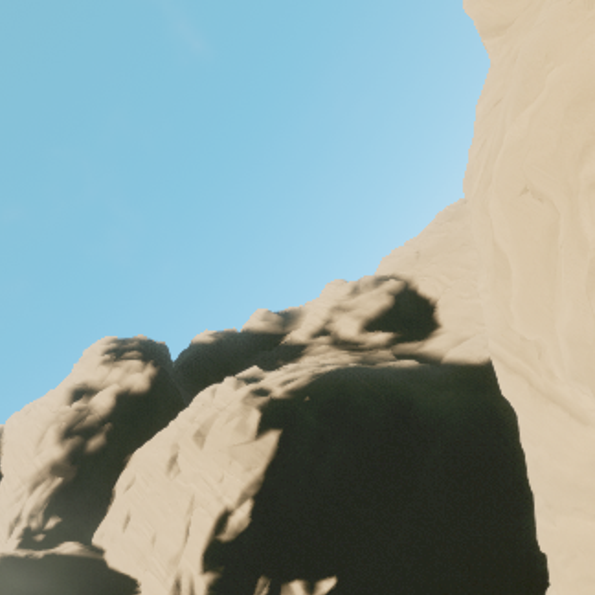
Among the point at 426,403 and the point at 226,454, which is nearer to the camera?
the point at 226,454

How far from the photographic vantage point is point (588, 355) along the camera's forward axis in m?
19.6

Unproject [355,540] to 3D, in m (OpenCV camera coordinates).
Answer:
(4.83, 20.99, 48.00)

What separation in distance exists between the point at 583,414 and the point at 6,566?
55.0 m

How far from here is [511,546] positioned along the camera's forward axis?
50.1m

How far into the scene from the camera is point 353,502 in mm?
52100

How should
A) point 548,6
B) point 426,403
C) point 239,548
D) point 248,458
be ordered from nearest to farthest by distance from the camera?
point 548,6 < point 239,548 < point 248,458 < point 426,403

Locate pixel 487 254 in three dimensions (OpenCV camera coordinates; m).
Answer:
(7.45, -1.42, 24.79)

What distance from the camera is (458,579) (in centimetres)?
4764

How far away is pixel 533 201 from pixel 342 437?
40012 millimetres

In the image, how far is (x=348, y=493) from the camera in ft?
173

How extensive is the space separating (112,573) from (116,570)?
657 millimetres

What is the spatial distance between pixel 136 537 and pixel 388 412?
28365 millimetres

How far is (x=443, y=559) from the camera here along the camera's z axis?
162ft

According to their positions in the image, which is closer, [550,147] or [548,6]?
[550,147]

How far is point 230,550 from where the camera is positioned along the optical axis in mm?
46910

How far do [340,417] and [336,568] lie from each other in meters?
15.7

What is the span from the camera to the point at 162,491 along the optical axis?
5542 centimetres

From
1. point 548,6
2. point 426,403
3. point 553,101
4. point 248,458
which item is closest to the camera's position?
point 553,101

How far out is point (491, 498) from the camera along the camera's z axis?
181ft

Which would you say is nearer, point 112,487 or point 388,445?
point 388,445

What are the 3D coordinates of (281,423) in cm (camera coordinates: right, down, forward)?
(-164, 1231, 5454)

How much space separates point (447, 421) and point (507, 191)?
43.9m
